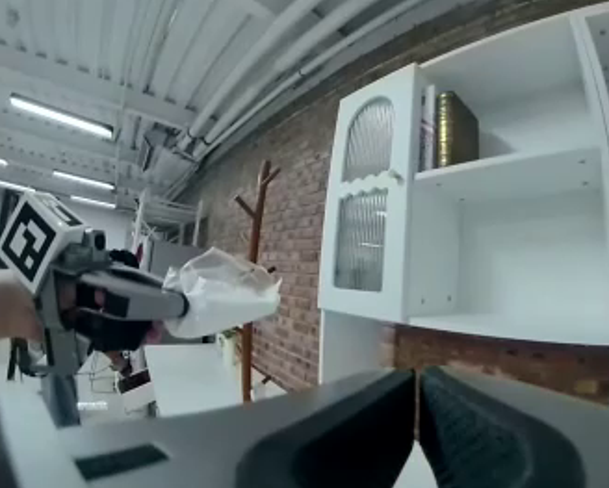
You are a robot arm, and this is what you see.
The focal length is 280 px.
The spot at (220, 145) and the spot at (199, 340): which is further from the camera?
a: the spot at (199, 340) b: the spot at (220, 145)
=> b
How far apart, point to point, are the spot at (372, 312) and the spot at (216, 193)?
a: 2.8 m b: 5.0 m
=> a
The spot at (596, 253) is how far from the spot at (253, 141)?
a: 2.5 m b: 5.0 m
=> a
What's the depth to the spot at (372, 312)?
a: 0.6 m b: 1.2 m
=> a
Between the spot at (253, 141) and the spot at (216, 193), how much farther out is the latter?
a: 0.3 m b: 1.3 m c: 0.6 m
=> c
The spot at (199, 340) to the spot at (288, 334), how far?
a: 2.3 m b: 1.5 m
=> b
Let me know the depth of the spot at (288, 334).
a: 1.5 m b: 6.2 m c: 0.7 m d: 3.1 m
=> a
